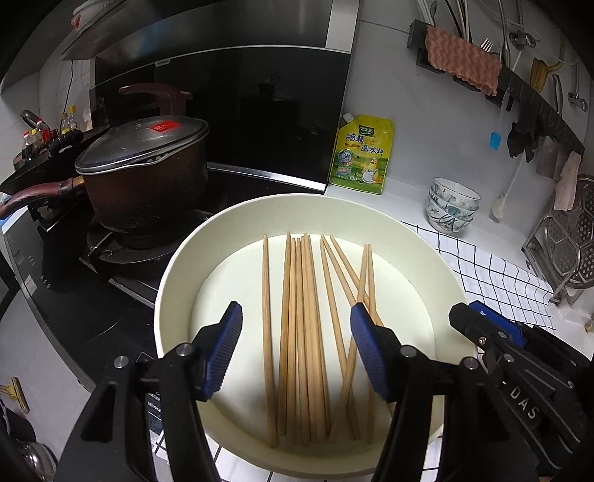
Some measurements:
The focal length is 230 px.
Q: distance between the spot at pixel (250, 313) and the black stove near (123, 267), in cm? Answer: 16.8 centimeters or so.
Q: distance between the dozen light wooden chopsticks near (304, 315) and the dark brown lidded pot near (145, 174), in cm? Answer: 21.6 centimeters or so.
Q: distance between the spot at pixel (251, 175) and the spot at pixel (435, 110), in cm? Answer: 45.2 centimeters or so.
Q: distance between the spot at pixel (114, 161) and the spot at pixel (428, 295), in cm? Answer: 37.6 centimeters or so.
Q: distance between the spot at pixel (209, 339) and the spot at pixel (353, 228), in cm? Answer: 25.2 centimeters or so.
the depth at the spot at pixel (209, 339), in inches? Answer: Roughly 3.3 inches.
